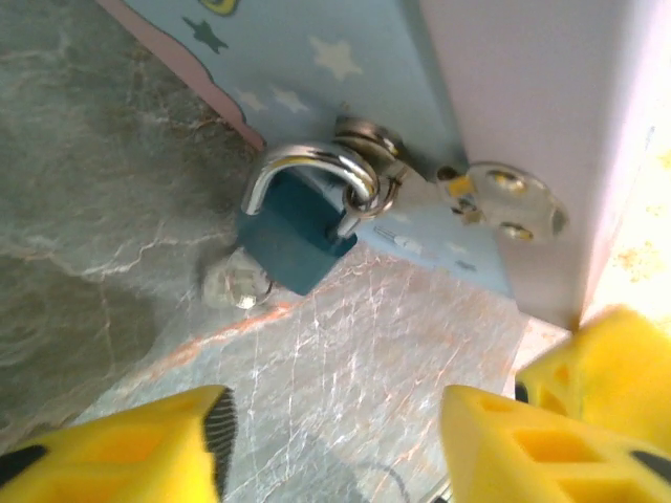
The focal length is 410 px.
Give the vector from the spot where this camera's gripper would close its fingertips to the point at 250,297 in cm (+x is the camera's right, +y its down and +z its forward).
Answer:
(-2.4, -2.2, 2.3)

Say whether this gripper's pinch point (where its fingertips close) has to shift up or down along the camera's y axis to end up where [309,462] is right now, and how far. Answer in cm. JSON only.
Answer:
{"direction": "down", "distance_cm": 5.7}

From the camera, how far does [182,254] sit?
0.309 ft

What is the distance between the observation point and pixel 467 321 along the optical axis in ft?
1.01

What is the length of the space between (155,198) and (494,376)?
486mm

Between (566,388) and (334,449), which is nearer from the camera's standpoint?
(566,388)

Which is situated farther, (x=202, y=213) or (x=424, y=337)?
(x=424, y=337)

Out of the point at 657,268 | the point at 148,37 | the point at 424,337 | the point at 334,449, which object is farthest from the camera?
the point at 657,268

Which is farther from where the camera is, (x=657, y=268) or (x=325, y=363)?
(x=657, y=268)

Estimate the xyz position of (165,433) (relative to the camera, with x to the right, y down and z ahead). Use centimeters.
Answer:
(-2.8, 3.0, 6.9)

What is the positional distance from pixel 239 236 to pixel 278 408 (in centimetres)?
7.4

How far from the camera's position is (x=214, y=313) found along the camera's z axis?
0.11 metres

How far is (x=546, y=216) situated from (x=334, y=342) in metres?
0.11

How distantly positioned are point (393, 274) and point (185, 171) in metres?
0.12

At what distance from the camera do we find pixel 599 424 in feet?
0.30

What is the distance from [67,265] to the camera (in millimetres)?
75

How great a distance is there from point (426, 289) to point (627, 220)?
0.51 meters

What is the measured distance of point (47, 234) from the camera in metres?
0.07

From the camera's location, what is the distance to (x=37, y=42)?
2.44 inches

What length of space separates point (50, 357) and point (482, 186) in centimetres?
8.4

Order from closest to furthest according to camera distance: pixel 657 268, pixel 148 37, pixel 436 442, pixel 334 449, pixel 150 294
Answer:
pixel 148 37 < pixel 150 294 < pixel 334 449 < pixel 436 442 < pixel 657 268

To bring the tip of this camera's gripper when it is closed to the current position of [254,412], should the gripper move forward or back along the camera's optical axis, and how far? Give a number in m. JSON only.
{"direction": "forward", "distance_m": 0.041}

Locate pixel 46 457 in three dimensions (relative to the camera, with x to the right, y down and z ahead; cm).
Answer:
(-4.2, 3.1, 6.1)

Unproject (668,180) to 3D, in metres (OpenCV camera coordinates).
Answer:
(0.455, -0.097, 0.550)

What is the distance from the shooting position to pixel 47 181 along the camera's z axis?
0.07 metres

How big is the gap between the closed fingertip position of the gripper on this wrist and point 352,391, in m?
0.10

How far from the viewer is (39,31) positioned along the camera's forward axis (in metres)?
0.06
